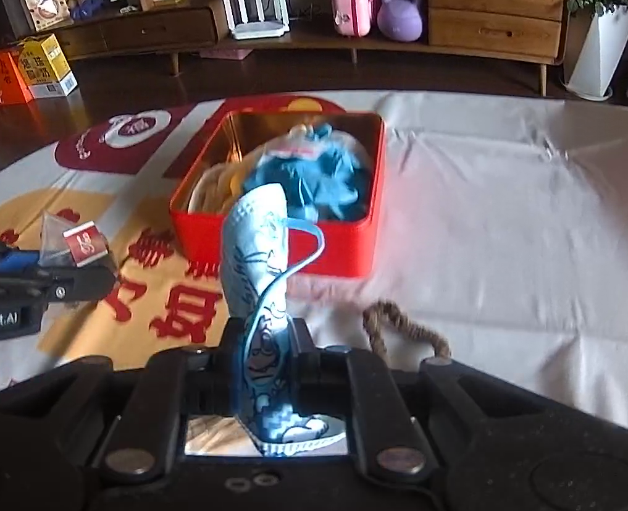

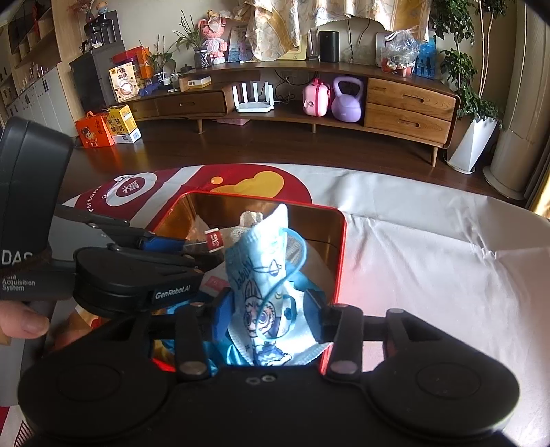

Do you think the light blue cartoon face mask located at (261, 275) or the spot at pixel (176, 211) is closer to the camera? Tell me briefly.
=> The light blue cartoon face mask located at (261, 275), it seems.
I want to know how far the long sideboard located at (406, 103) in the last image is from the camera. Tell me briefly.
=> 1079 mm or so.
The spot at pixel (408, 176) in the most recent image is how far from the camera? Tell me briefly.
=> It's roughly 1206 mm from the lens.
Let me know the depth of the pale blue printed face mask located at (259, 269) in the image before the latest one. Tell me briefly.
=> That's 126 mm.
